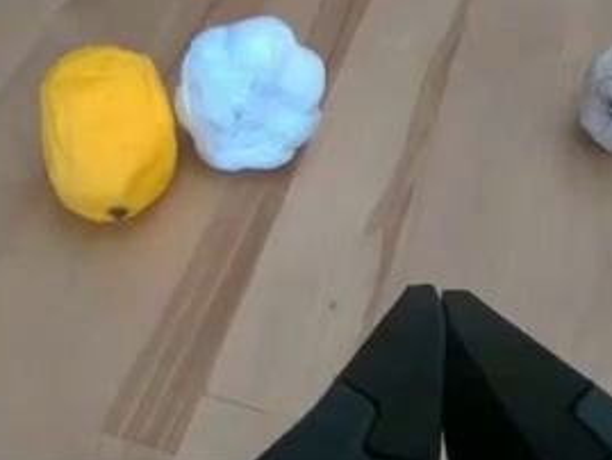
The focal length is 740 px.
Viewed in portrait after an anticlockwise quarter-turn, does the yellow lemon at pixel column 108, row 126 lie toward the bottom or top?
bottom
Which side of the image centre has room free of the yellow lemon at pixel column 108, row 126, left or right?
right
